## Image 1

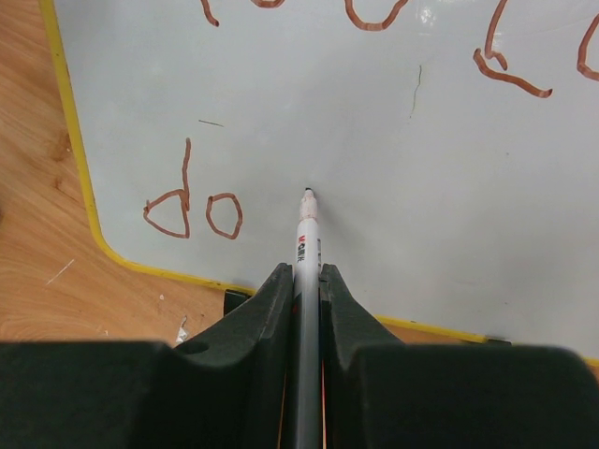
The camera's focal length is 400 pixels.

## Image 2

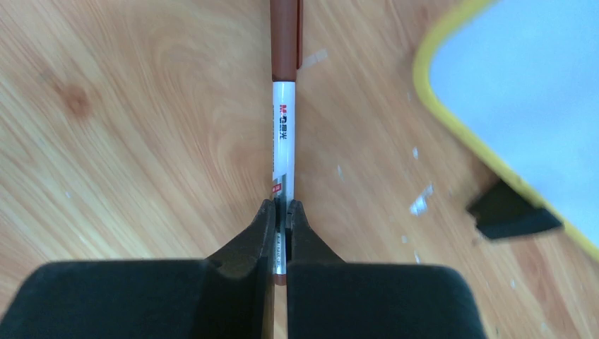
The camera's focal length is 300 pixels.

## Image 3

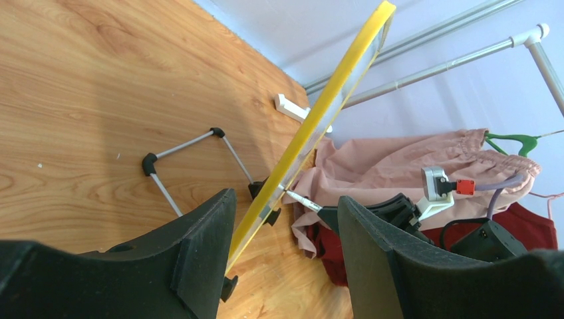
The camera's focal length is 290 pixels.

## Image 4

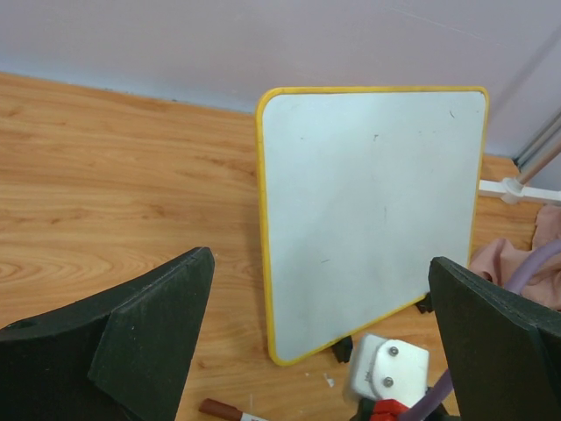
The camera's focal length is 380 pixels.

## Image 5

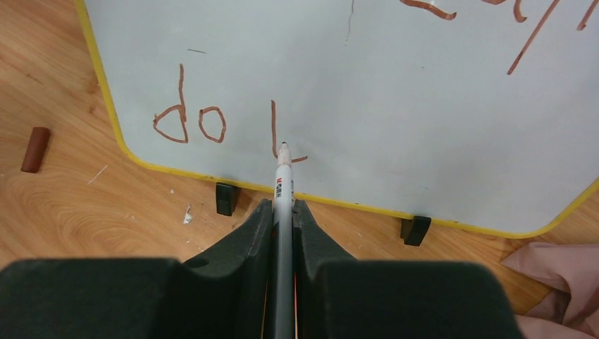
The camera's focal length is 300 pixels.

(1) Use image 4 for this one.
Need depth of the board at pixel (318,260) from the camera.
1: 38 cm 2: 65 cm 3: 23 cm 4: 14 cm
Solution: 1
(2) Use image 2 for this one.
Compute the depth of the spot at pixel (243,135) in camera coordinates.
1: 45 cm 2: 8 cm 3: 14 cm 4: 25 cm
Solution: 3
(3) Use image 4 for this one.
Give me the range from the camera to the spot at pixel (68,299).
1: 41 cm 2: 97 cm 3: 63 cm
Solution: 1
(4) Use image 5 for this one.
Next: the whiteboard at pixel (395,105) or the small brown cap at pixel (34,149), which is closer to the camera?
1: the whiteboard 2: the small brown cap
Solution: 1
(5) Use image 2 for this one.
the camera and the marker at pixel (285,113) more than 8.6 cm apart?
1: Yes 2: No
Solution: 1
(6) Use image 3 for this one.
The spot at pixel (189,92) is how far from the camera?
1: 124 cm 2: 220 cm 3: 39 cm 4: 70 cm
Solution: 3
